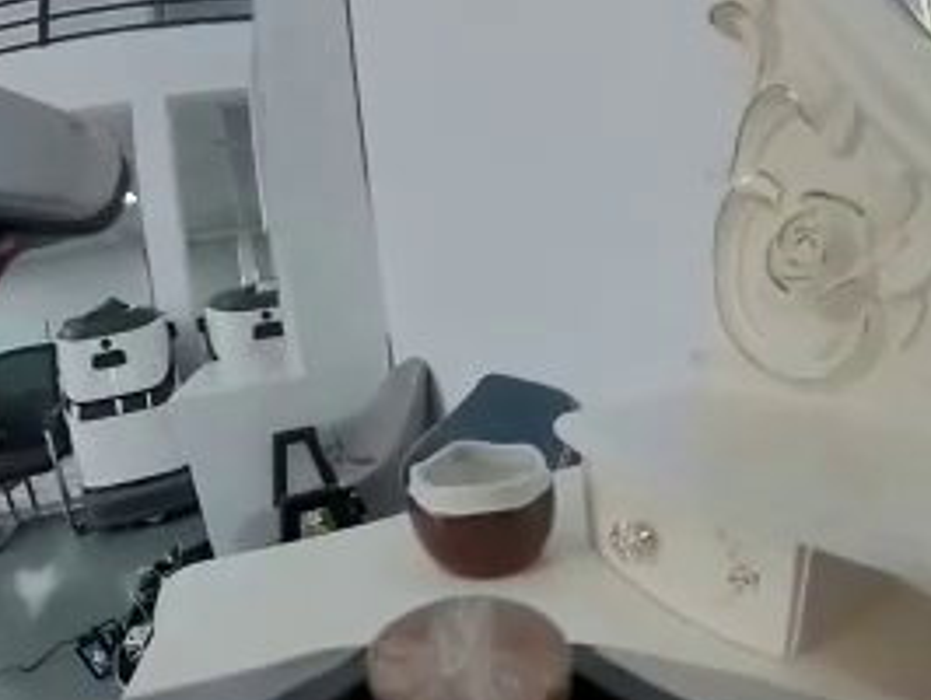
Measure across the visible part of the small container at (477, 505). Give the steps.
Actual size ≈ 8.9 cm
Opposite edges: (411, 509), (554, 509)
Apparent size = 554 - 411 = 143 px
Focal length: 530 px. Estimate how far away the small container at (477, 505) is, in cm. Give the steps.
Depth = focal length × actual size / apparent size = 530 × 8.9 / 143 = 33.0 cm
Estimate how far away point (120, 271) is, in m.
3.297
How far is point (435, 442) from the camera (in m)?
0.857
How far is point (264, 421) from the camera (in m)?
1.301
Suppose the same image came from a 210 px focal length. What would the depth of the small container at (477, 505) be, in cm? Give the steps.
Depth = focal length × actual size / apparent size = 210 × 8.9 / 143 = 13.1 cm
